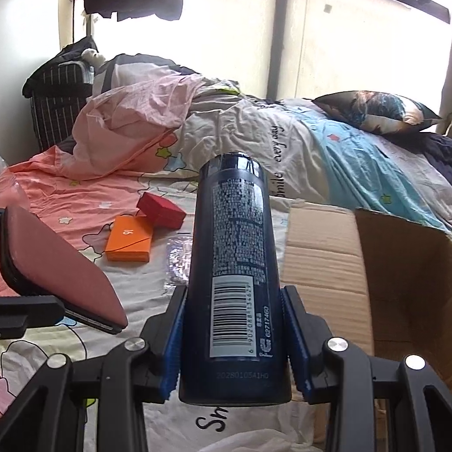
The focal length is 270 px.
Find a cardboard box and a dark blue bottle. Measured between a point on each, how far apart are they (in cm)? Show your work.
Cardboard box: pixel (409, 277), depth ~ 35.2 cm
Dark blue bottle: pixel (231, 259), depth ~ 10.7 cm
Difference across the image ~ 28.2 cm
Depth difference = 35.2 - 10.7 = 24.5 cm
Straight-line distance = sqrt(difference across the image**2 + depth difference**2) = sqrt(28.2**2 + 24.5**2) = 37.4 cm
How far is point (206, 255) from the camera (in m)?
0.112
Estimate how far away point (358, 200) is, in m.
0.588
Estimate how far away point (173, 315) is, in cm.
9.5
